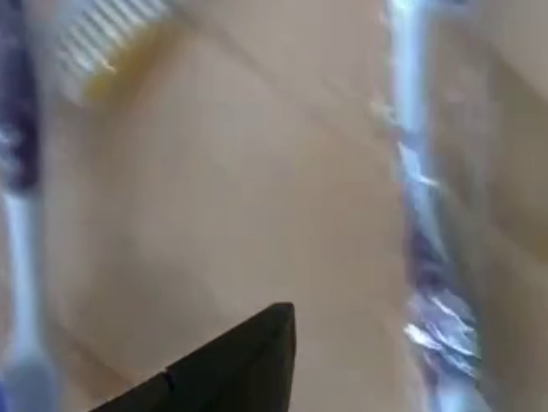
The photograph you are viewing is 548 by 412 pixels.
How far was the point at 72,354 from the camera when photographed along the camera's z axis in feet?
0.487

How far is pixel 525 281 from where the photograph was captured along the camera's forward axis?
0.126 meters

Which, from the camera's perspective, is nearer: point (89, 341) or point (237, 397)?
point (237, 397)

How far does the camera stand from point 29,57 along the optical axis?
144 millimetres

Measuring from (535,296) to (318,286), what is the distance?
0.180ft

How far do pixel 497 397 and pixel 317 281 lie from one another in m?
0.056

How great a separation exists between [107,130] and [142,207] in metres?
0.020

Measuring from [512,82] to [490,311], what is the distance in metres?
0.057

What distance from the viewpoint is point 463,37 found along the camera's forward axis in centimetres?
12.6

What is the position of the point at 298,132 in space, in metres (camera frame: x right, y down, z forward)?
(0.007, -0.018, 0.135)

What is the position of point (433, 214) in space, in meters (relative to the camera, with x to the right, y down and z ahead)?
(0.039, 0.002, 0.129)

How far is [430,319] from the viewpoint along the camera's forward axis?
0.428ft

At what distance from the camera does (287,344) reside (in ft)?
0.322

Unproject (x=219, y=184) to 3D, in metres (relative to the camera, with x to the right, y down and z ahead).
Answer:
(-0.013, -0.005, 0.139)

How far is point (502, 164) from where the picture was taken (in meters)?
0.126

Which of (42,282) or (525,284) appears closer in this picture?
(525,284)

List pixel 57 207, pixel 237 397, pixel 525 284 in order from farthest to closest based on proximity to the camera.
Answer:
pixel 57 207 > pixel 525 284 > pixel 237 397

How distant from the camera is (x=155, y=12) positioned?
0.139 metres

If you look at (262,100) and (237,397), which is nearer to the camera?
(237,397)

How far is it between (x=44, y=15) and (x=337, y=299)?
97 mm

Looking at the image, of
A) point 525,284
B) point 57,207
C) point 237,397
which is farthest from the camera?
point 57,207

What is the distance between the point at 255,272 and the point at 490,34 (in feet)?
0.268

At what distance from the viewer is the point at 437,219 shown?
129 mm
